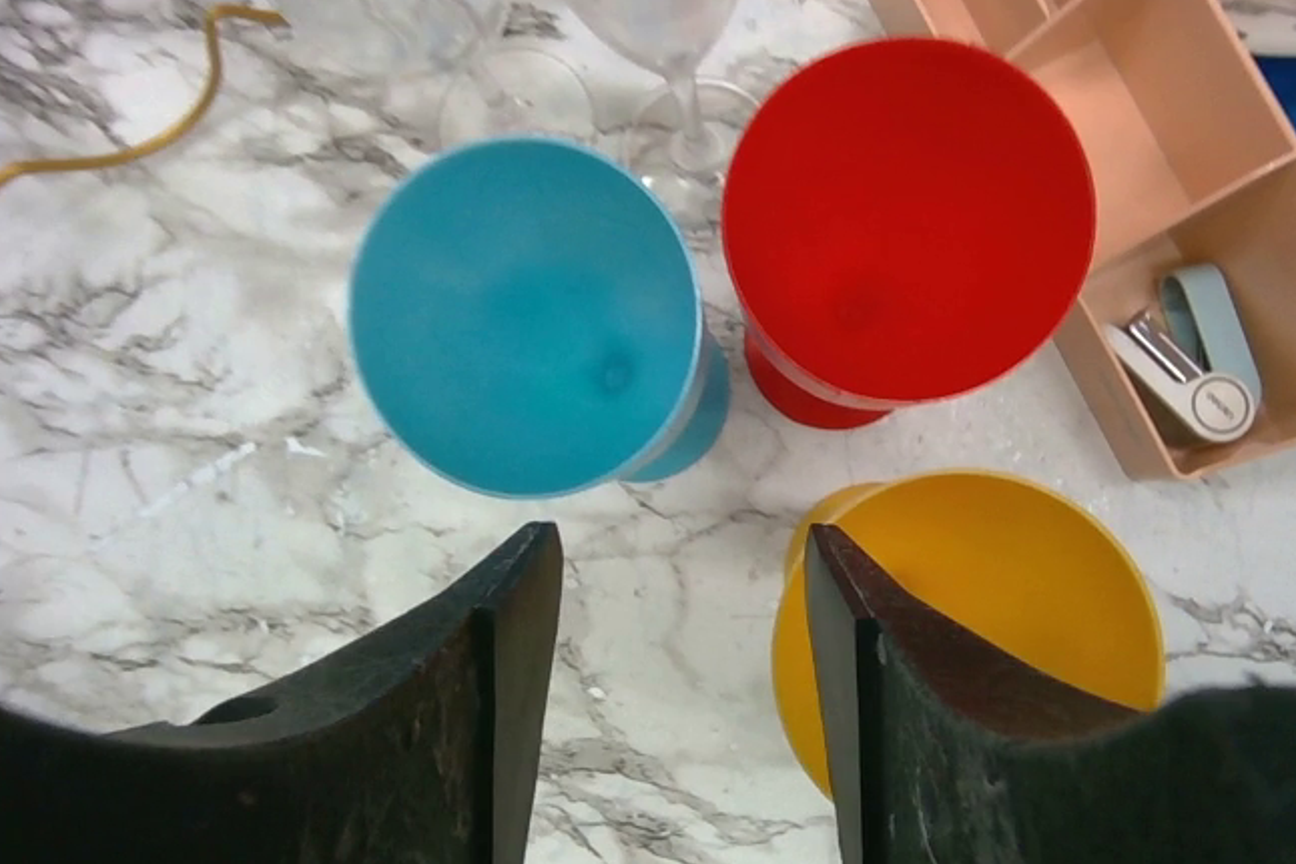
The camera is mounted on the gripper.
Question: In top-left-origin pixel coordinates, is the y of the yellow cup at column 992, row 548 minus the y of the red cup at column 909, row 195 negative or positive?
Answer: Positive

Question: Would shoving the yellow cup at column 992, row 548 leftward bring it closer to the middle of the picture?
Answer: Yes

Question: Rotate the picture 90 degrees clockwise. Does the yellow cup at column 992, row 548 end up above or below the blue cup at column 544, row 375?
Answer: Below

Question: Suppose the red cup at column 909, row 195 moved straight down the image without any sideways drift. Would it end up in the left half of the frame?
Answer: No

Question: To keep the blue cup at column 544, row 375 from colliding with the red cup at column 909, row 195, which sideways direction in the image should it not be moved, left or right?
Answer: Right

